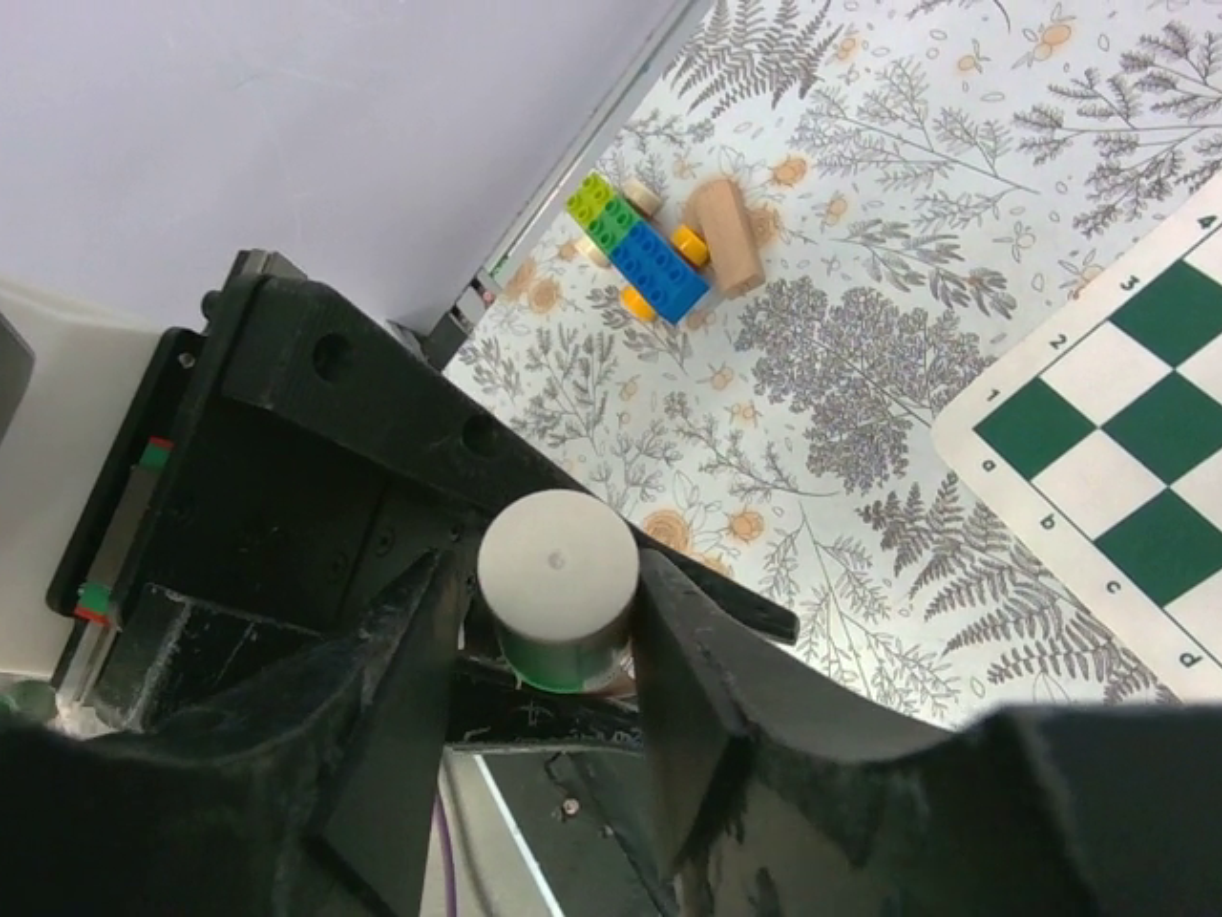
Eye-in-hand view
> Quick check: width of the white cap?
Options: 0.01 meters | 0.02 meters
0.02 meters
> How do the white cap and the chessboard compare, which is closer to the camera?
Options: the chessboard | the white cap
the white cap
